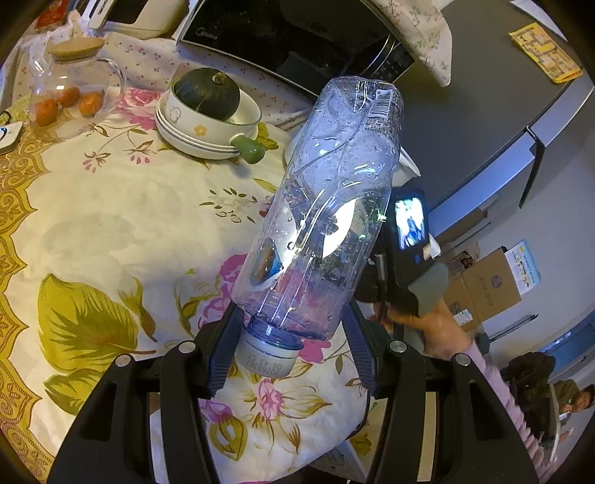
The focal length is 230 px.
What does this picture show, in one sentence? It shows a black gripper with a clear plastic bottle between its jaws, over a table with a flowery cover in an indoor room.
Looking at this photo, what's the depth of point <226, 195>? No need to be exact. Approximately 0.30 metres.
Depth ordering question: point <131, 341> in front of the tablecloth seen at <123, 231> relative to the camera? Yes.
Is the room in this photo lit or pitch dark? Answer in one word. Lit
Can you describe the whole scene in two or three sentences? A black two-jawed gripper is at a clear plastic bottle with a white cap, above a table covered in a floral cloth. On the table are a glass jug with orange items inside, a dark green squash in a white bowl, and a black-fronted appliance. A hand holding a device with a lit screen is behind the bottle, and a cardboard box and a person can be seen in the background.
